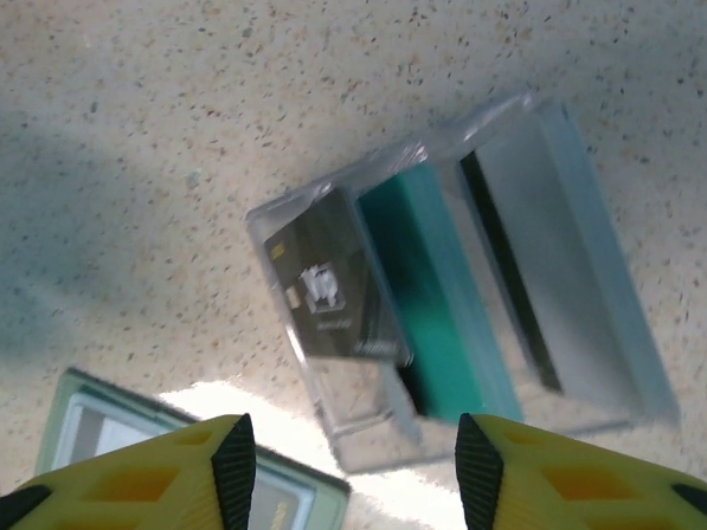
Input: How far is the whitish card at 548,272 from me, looking through this camera? Reply in plain English.
Output: Roughly 13.5 centimetres from the viewpoint.
Input: Range to the teal card at 425,297? Reply in plain English.
Output: Somewhere near 14.8 centimetres.
Input: In this image, is the dark card at 329,290 over 8 centimetres away from the camera? Reply YES or NO.
Output: YES
Input: how far away is point 547,246 from the camera in this shot
Reply in plain English.
Output: It's roughly 13.1 centimetres from the lens.
Input: In this picture, how far from the camera is point 29,115? Reply in plain English.
Output: It's about 23.1 centimetres away.
Input: Is point 525,472 nearer the camera than point 676,349 is? Reply YES or NO.
Output: YES
Input: Out of point 705,493 and point 134,209, which is closer in? Reply in plain English.
Output: Point 705,493 is closer to the camera.
